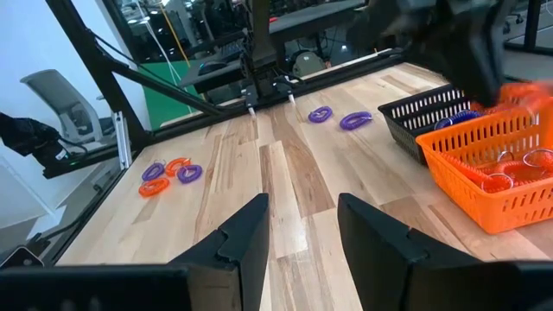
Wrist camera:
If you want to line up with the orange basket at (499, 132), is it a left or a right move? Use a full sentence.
Relative to the end effector, the orange basket at (499, 132) falls on the right.
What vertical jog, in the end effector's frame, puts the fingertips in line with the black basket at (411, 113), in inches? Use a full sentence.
In gripper coordinates, the vertical correction needed to align with the black basket at (411, 113) is 1.1 inches down.
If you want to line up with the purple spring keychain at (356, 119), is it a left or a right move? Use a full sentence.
Relative to the end effector, the purple spring keychain at (356, 119) falls on the right.
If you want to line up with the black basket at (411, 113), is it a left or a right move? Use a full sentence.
Relative to the end effector, the black basket at (411, 113) falls on the right.
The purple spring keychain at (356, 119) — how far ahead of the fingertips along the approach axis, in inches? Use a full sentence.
Along where the gripper points, the separation between its tips and the purple spring keychain at (356, 119) is 15.9 inches.
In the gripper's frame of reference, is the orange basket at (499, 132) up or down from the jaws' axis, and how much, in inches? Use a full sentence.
In the gripper's own frame, the vertical correction needed to align with the orange basket at (499, 132) is 1.0 inches down.
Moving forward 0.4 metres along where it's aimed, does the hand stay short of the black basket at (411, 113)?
no
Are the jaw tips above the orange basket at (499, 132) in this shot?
No.
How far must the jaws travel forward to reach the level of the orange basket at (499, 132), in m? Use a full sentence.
The forward offset of the orange basket at (499, 132) from the gripper's fingertips along the gripper's axis is 0.200 metres.
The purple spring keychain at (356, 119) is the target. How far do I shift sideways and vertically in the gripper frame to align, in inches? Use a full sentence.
The alignment correction needed for the purple spring keychain at (356, 119) in the gripper frame is 4.9 inches to the right and 2.3 inches down.
